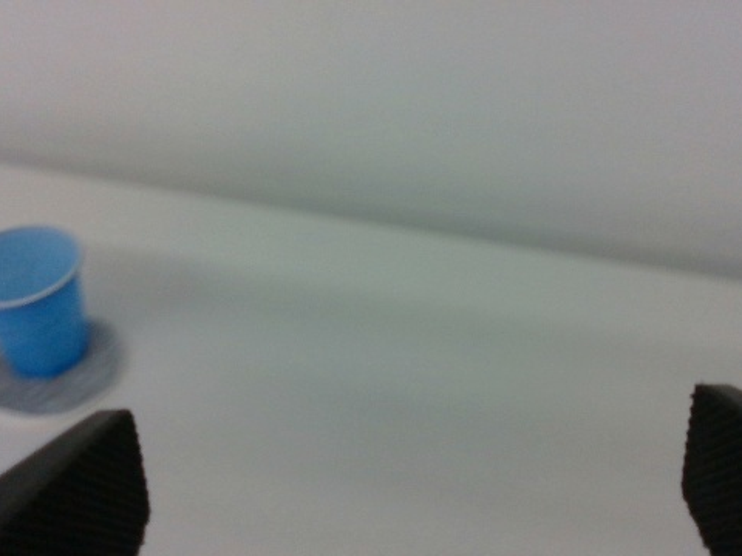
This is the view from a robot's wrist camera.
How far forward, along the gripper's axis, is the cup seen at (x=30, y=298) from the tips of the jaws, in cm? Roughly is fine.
Around 27 cm.
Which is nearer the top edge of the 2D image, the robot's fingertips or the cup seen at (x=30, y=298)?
The cup seen at (x=30, y=298).
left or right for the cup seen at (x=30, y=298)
Left.
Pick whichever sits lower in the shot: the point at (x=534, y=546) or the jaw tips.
The point at (x=534, y=546).
